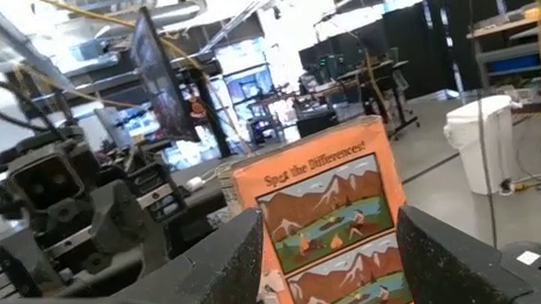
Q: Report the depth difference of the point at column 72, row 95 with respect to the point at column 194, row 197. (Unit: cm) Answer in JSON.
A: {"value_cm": 387.0}
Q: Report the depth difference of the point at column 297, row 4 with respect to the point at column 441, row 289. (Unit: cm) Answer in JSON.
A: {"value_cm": 516.4}
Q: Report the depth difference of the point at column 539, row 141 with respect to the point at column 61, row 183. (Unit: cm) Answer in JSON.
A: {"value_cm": 267.2}
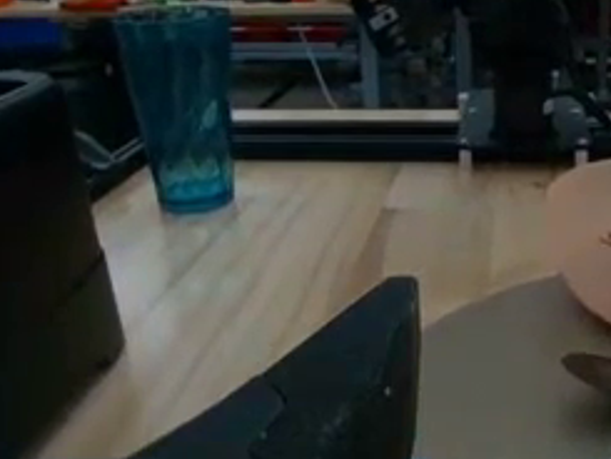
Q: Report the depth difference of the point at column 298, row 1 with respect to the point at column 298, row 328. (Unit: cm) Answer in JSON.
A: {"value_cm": 236.8}
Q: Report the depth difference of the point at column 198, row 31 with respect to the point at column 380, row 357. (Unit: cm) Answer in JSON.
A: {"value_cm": 55.9}
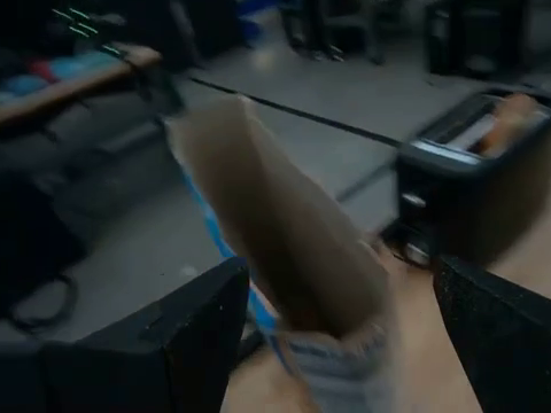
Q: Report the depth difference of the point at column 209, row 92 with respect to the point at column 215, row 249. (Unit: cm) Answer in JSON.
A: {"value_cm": 212.2}
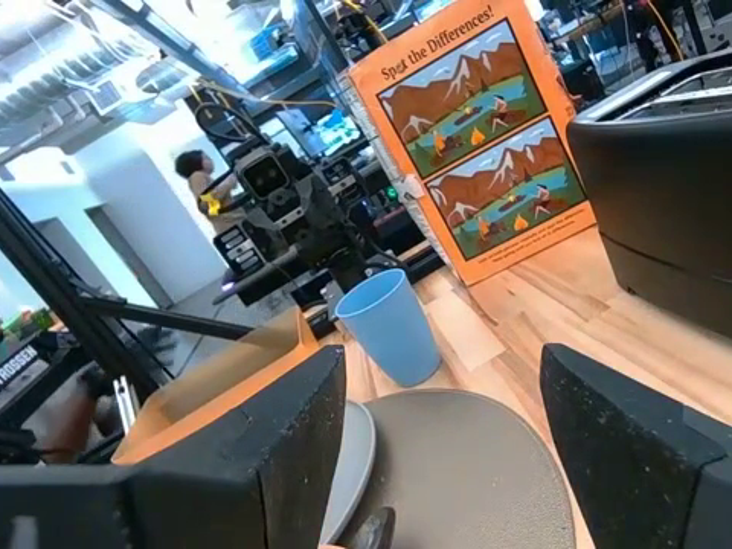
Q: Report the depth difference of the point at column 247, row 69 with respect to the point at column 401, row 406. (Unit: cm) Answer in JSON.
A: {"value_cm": 467.2}
